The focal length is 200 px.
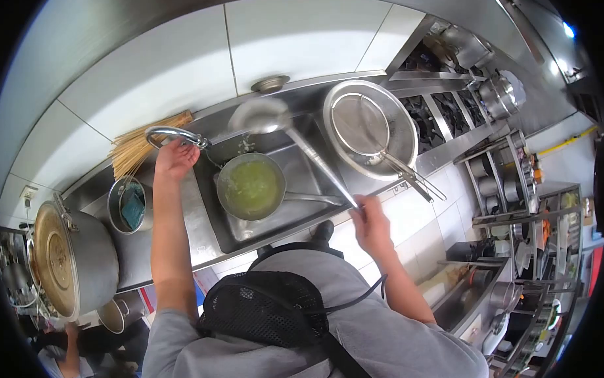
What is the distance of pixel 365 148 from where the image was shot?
635mm

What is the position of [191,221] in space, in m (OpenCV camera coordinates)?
(-0.349, 0.104, 0.569)

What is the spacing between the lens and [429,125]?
2.939 ft

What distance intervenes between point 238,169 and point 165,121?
1.365 feet

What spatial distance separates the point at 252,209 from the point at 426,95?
1.14m

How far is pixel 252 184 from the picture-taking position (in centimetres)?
84.1

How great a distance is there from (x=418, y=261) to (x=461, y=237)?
2.349 ft

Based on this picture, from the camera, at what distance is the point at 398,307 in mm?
356

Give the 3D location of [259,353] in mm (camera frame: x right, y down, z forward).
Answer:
(-46, 181, 166)

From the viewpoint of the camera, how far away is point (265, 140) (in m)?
0.89

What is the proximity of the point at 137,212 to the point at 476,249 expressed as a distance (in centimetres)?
214.8

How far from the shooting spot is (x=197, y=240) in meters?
0.55

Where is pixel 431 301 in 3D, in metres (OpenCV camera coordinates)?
(0.930, 0.808, 1.078)

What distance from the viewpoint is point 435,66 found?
2.978ft

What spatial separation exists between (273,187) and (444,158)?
2.899ft

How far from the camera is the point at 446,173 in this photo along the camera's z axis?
1.71 m

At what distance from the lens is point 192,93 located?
448 mm

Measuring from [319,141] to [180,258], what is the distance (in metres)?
0.60
